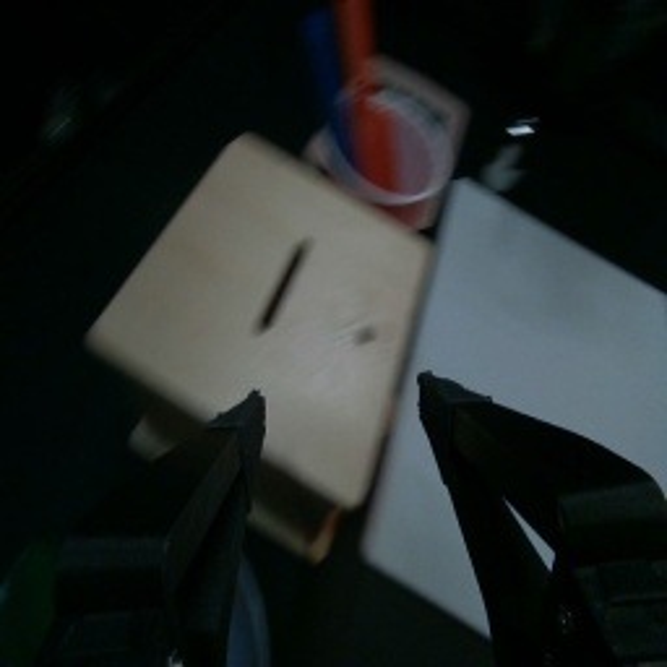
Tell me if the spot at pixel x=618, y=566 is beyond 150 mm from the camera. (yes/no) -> No.
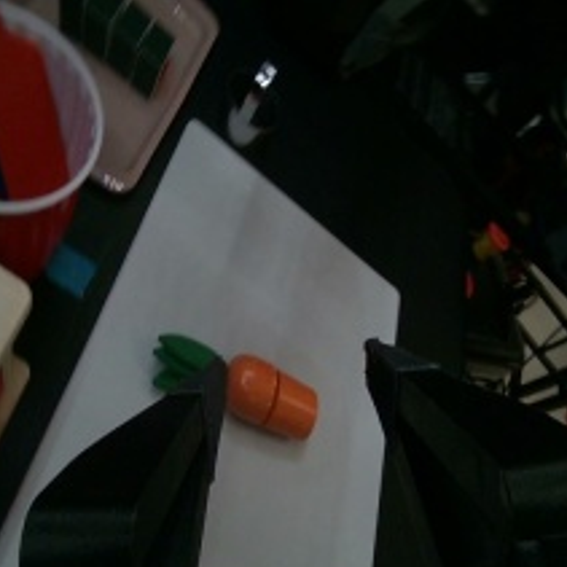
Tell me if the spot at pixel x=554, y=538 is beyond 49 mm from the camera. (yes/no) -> Yes.
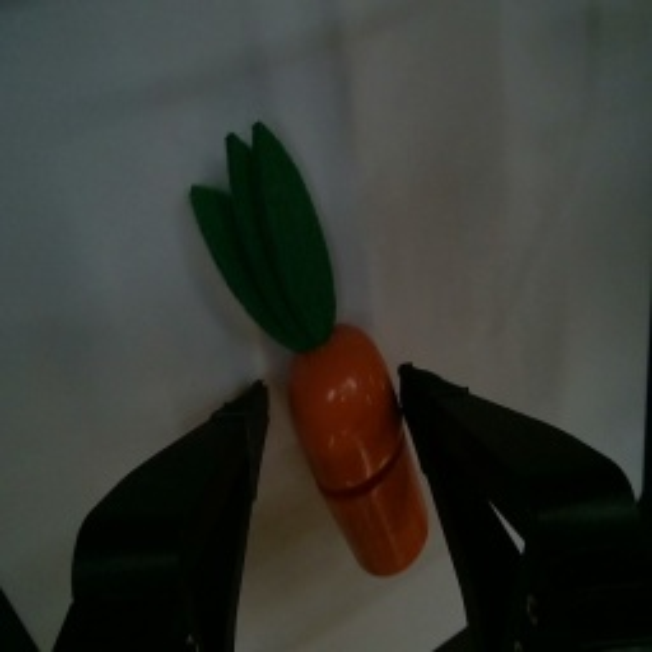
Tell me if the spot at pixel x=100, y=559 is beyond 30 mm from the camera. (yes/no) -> Yes.
